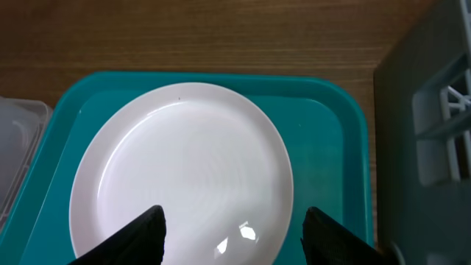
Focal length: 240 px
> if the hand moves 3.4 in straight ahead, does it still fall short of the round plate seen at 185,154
Yes.
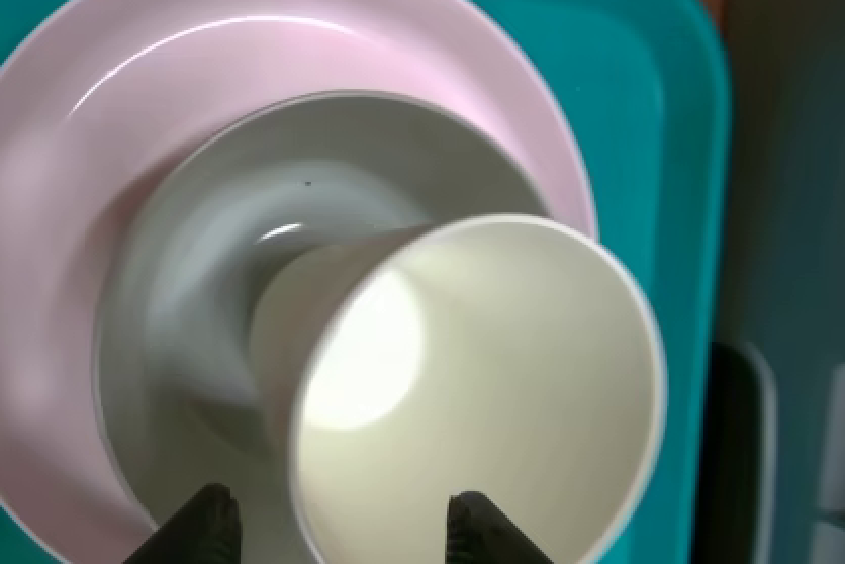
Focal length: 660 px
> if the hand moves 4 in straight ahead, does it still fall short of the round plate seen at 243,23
Yes.
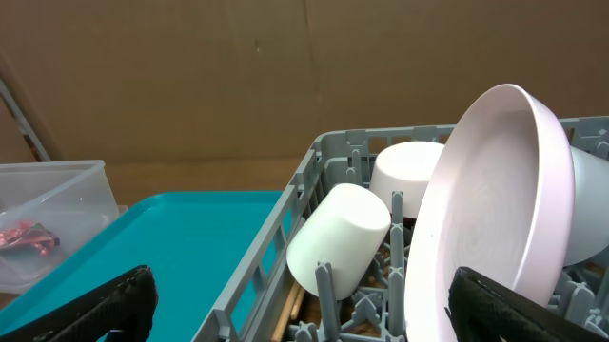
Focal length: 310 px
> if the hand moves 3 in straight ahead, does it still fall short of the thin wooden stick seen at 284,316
Yes.
